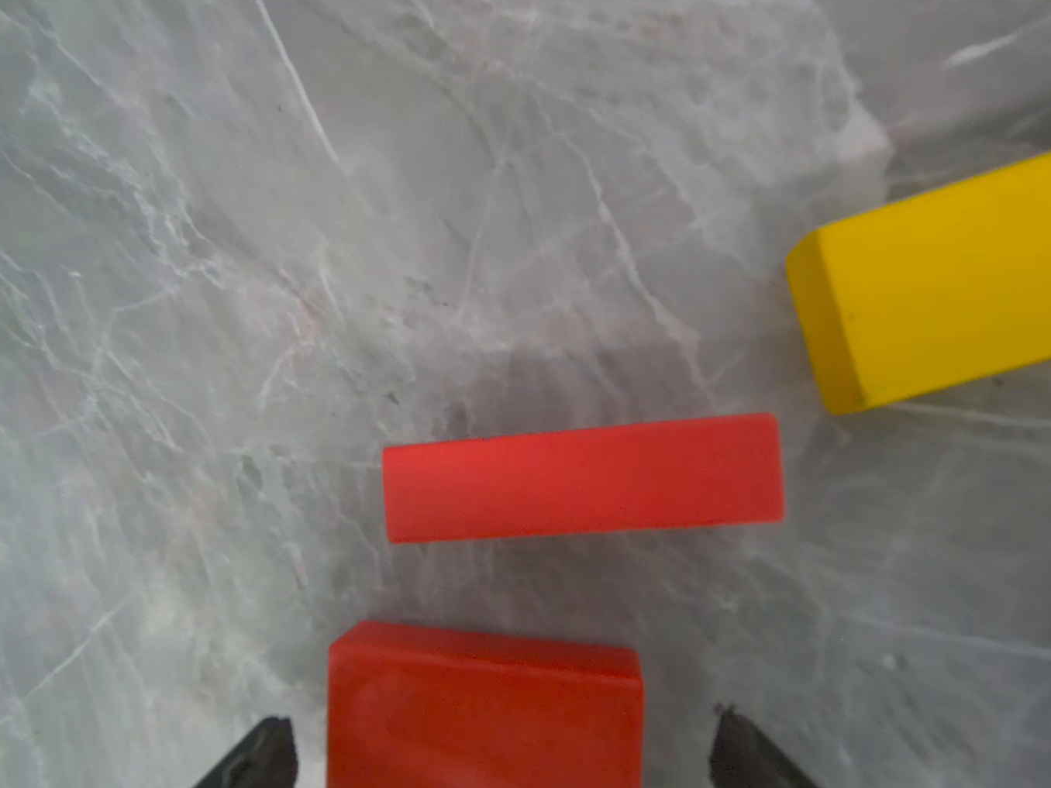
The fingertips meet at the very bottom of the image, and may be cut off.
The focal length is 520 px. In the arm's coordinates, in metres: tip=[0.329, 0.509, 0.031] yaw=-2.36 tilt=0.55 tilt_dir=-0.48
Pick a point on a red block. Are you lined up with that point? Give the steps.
Red block: at (485, 734)
Going straight down, the gripper lands at: (487, 748)
Error right in the picture: about 0.000 m
Error up in the picture: about 0.003 m
Picture right, in the arm's axes = (cos(yaw), sin(yaw)) = (cos(-2.36), sin(-2.36)) = (-0.710, -0.704)
Picture up, in the arm's axes = (-sin(yaw), cos(yaw)) = (0.704, -0.710)
Move = error right * picture right + error up * picture up = 0.000 * (-0.710, -0.704) + 0.003 * (0.704, -0.710) = (0.002, -0.002) m
Goal = tip + move = (0.329, 0.509) + (0.002, -0.002) = (0.331, 0.507) m
Length of the move = sqrt(0.002^2 + (-0.002)^2) = 0.003 m
Lined up (within 0.02 m)? 0.003 < 0.02, so yes
